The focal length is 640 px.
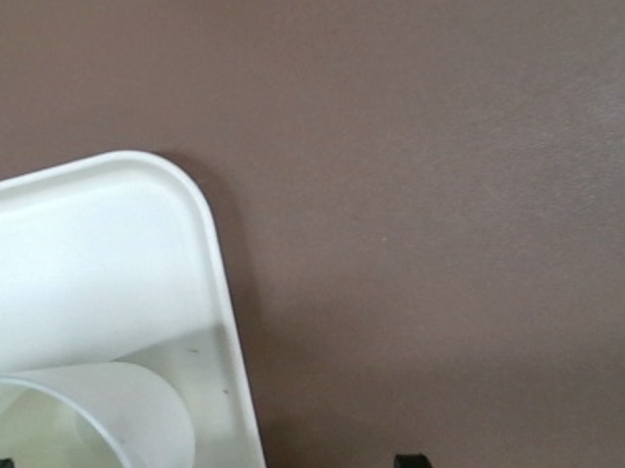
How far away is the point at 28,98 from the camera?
240 mm

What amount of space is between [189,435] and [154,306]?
0.048 metres

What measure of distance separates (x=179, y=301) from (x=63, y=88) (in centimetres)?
9.4

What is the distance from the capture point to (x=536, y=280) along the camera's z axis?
8.79 inches

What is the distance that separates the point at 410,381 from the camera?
8.89 inches

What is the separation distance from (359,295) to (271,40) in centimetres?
9.7

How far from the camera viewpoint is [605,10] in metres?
0.224

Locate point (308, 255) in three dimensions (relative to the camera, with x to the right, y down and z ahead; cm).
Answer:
(-0.2, 0.8, 23.0)

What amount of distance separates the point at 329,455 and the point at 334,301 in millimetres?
54

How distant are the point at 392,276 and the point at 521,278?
0.140ft

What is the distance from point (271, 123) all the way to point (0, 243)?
0.379ft

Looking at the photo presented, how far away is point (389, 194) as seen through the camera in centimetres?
22.8

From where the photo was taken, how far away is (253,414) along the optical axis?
0.224 metres

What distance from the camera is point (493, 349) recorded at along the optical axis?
0.734ft

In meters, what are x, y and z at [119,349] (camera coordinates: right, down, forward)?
(-0.072, 0.043, 0.233)

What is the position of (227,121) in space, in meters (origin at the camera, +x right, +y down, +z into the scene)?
(-0.032, -0.041, 0.233)

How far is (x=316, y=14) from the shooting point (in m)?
0.232

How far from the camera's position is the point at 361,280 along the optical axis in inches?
8.98
